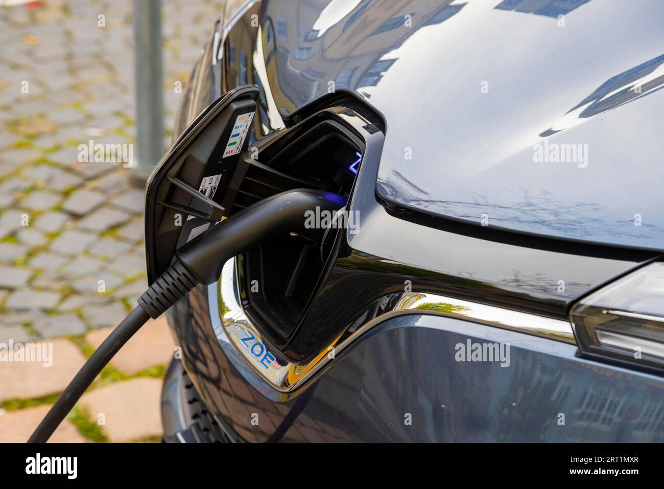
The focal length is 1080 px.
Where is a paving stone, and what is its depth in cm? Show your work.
Pixel: (139, 347)
Endpoints: (86, 342), (174, 345)
Apparent size = √((174 - 86)² + (345 - 342)²) = 88 px
Physical size ≈ 15.5 cm
Depth = focal length × physical size / apparent size = 1080 × 15.5 / 88 = 190.2 cm
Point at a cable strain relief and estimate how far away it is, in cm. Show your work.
Pixel: (166, 290)
Endpoints: (144, 310), (188, 272)
Apparent size = √((188 - 144)² + (310 - 272)²) = 58 px
Physical size ≈ 6.1 cm
Depth = focal length × physical size / apparent size = 1080 × 6.1 / 58 = 113.6 cm
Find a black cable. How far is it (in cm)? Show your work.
Pixel: (192, 274)
Endpoints: (28, 441), (307, 188)
Apparent size = √((307 - 28)² + (441 - 188)²) = 377 px
Physical size ≈ 39.1 cm
Depth = focal length × physical size / apparent size = 1080 × 39.1 / 377 = 112.0 cm
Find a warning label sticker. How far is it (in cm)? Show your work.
Pixel: (208, 187)
Endpoints: (187, 220), (219, 173)
Apparent size = √((219 - 187)² + (220 - 173)²) = 57 px
Physical size ≈ 5.9 cm
Depth = focal length × physical size / apparent size = 1080 × 5.9 / 57 = 111.8 cm
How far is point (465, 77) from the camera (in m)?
1.088
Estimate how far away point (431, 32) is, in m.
1.148
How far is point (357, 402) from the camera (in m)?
1.051
